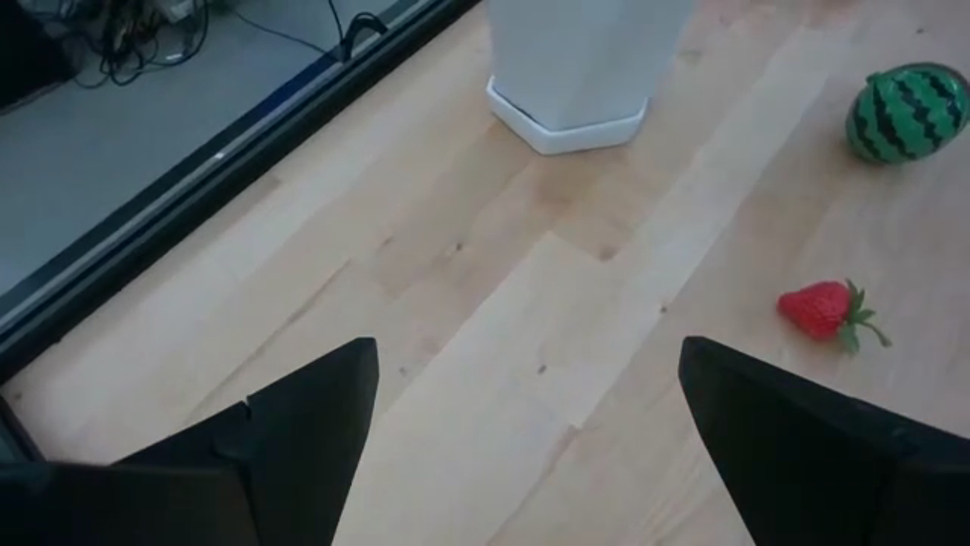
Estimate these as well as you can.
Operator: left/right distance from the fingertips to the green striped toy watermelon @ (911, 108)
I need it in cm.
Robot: For the green striped toy watermelon @ (911, 108): 26.0cm to the right.
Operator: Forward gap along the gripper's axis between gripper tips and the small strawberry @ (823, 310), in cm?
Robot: 15.8cm forward.
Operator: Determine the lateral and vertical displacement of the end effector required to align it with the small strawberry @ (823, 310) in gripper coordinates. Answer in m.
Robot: To line the gripper up with the small strawberry @ (823, 310) in its own frame, it should move 0.179m to the right and 0.056m down.
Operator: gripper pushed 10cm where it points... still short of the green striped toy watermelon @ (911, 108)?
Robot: Yes.
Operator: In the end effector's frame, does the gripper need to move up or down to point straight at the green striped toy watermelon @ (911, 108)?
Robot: For pointing at the green striped toy watermelon @ (911, 108), the required vertical shift in the gripper's own frame is up.
